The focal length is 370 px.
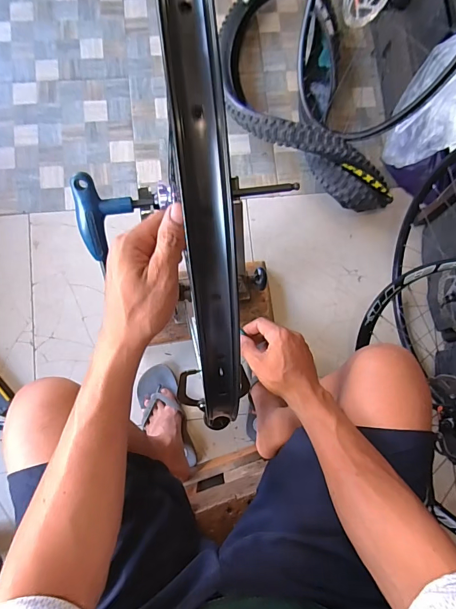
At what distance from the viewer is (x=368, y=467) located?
385mm

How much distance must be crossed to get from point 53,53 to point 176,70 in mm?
1230

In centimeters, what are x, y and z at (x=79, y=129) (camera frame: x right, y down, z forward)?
(-42.7, -49.4, 114.0)

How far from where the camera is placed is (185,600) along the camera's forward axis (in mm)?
377

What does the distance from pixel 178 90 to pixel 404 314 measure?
96.0cm

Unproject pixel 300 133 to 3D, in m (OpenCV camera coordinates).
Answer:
(0.182, -0.418, 0.989)

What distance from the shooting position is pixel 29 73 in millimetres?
1164

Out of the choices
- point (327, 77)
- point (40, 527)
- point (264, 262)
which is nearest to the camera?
point (40, 527)

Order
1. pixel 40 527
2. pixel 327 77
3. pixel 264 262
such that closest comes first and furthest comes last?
1. pixel 40 527
2. pixel 264 262
3. pixel 327 77

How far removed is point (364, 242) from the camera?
3.594ft

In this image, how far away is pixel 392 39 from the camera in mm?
1191

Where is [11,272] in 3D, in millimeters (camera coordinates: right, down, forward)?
(-580, -79, 1016)

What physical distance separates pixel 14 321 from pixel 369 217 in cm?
101.7

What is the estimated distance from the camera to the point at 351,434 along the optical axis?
16.54 inches

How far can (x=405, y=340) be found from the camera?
1012 mm

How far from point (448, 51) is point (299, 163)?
414mm

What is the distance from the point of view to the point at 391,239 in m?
1.077

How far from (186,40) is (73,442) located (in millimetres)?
291

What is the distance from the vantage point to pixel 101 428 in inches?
12.06

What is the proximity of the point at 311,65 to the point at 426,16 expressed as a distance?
0.308 m

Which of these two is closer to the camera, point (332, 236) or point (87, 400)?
point (87, 400)

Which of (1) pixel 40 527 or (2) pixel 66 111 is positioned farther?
(2) pixel 66 111
